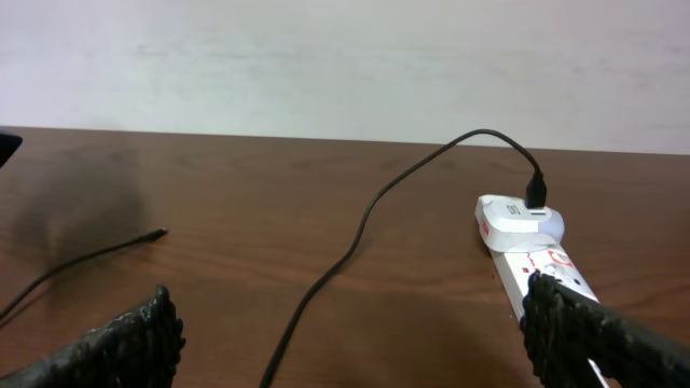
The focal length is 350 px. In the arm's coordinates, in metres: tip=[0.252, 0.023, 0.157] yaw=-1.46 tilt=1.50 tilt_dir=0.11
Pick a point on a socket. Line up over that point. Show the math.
Socket: at (536, 253)
Going straight down, the gripper lands: below the image
Offset right in the image ≈ 0.177 m
Offset up in the image ≈ 0.189 m
Image right, in the arm's axes = (cos(yaw), sin(yaw)) = (cos(-1.46), sin(-1.46)) = (0.111, -0.994)
Image up, in the arm's axes = (-sin(yaw), cos(yaw)) = (0.994, 0.111)
Move = offset right × image right + offset up × image up = 0.177 × (0.111, -0.994) + 0.189 × (0.994, 0.111) = (0.208, -0.155) m
Target = tip + move = (0.252, 0.023) + (0.208, -0.155) = (0.460, -0.132) m
Length of the move = √(0.208² + (-0.155)²) = 0.259 m
Lined up before the move (within 0.02 m)? 0.259 ≥ 0.02, so no
